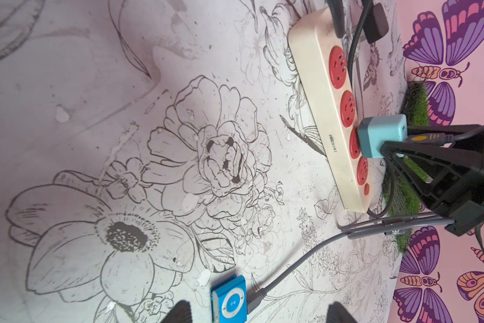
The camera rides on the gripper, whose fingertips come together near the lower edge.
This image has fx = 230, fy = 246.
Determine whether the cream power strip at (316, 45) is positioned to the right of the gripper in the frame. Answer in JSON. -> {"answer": true}
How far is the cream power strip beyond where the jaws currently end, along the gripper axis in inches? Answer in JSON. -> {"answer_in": 7}
